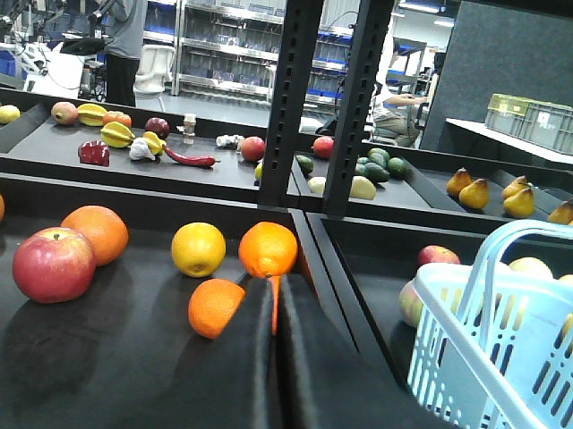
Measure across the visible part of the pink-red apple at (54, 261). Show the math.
Actual span ≈ 9.5 cm
Opposite edges: (54, 227), (54, 302)
Span in the image = 302 − 227 = 75 px
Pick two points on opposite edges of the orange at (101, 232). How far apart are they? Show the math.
Actual span ≈ 9.0 cm
Opposite edges: (79, 208), (120, 254)
Span in the image = √((120 − 79)² + (254 − 208)²) = 62 px
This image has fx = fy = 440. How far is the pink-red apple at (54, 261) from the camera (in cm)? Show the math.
Distance = focal length × actual span / span in the image = 440 × 9.5 / 75 = 55.7 cm
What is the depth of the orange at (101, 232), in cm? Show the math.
Distance = focal length × actual span / span in the image = 440 × 9.0 / 62 = 63.9 cm
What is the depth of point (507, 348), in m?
0.547
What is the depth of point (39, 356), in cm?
47.9
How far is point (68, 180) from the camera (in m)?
0.875
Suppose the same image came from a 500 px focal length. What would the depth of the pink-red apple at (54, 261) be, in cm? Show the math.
Distance = focal length × actual span / span in the image = 500 × 9.5 / 75 = 63.3 cm
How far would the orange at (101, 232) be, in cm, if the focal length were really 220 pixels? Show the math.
Distance = focal length × actual span / span in the image = 220 × 9.0 / 62 = 31.9 cm
